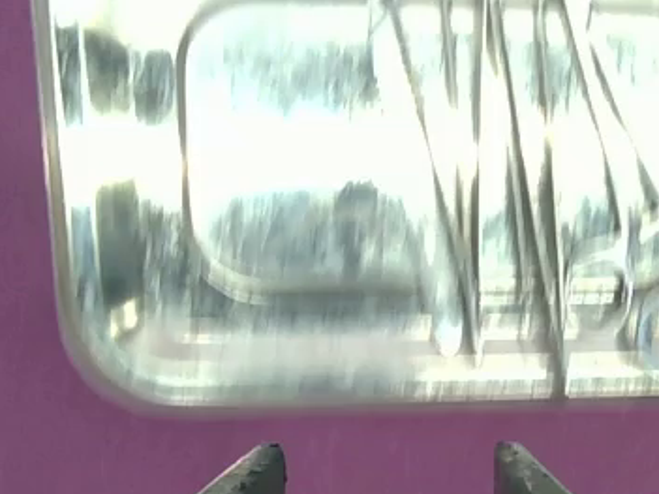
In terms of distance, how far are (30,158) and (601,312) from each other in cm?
18.9

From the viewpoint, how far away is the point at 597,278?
238 mm

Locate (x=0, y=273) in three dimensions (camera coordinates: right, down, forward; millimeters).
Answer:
(-102, 9, 246)

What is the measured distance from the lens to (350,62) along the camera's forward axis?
0.776ft

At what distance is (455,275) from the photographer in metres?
0.240

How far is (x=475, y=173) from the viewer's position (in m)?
0.237

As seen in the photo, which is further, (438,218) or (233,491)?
(438,218)

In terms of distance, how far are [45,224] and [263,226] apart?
0.067m

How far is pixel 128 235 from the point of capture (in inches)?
9.59

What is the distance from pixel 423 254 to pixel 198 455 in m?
0.102

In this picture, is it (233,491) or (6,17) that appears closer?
(233,491)

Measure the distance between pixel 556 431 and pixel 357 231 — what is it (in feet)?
0.321

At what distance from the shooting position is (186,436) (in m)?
0.248

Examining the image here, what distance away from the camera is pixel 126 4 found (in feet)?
0.782

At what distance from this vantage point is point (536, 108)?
23.5 centimetres

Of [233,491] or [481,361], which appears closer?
[233,491]

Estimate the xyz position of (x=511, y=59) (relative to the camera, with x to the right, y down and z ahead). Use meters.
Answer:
(0.058, -0.059, 0.234)

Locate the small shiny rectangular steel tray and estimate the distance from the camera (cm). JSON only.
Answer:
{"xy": [286, 141], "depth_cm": 23.9}
